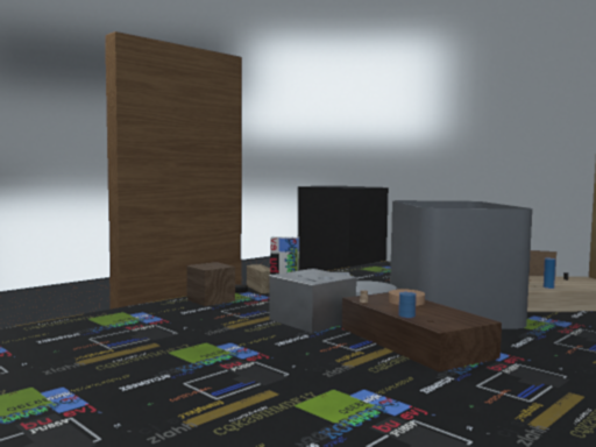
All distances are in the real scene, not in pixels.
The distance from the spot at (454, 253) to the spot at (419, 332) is 15.1 cm.
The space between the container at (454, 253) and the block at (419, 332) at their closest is 0.8 cm.
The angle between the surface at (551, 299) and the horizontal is 90 deg.
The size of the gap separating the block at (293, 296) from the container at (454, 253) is 7.2 cm.
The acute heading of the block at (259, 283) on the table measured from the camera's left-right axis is 64 deg.
